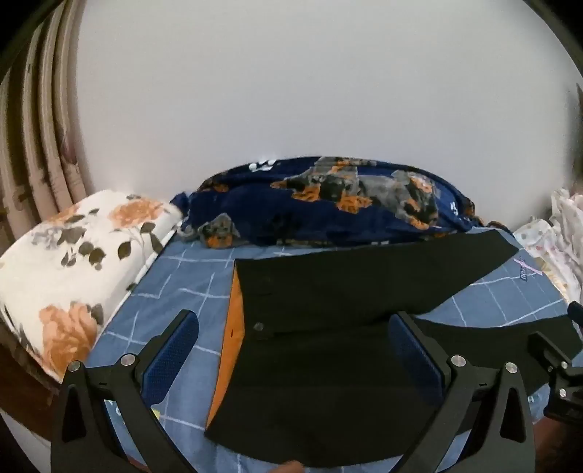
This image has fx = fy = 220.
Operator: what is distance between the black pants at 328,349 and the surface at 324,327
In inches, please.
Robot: 1.6
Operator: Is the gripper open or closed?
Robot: It is open.
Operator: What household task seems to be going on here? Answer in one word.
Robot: Folding
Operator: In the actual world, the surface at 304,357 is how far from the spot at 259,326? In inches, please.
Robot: 3.4
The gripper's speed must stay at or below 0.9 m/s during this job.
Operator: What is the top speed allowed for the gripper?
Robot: The gripper may move at up to 0.9 m/s.
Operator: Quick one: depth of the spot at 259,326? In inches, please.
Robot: 12.9
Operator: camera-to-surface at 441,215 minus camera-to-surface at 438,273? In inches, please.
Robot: 3.0
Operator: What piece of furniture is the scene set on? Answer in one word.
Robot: Bed
